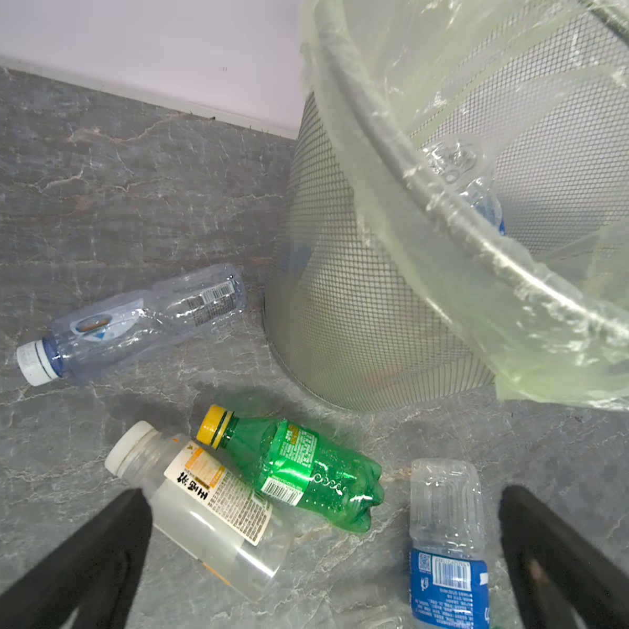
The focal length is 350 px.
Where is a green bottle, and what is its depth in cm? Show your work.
Pixel: (305, 470)
Edge pixels: (203, 423), (379, 504)
Apparent size = √((379 − 203)² + (504 − 423)²) = 194 px
Real size ≈ 15.9 cm
Depth = focal length × real size ÷ apparent size = 350 × 15.9 ÷ 194 = 28.7 cm
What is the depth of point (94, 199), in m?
0.380
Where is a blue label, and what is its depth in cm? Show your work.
Pixel: (448, 582)
Edge pixels: (411, 588), (487, 588)
Apparent size = 487 − 411 = 76 px
Real size ≈ 6.1 cm
Depth = focal length × real size ÷ apparent size = 350 × 6.1 ÷ 76 = 28.1 cm
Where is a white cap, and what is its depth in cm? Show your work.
Pixel: (33, 361)
Edge pixels: (26, 344), (44, 383)
Apparent size = √((44 − 26)² + (383 − 344)²) = 43 px
Real size ≈ 3.2 cm
Depth = focal length × real size ÷ apparent size = 350 × 3.2 ÷ 43 = 26.0 cm
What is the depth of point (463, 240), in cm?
11.4
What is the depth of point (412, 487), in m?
0.351
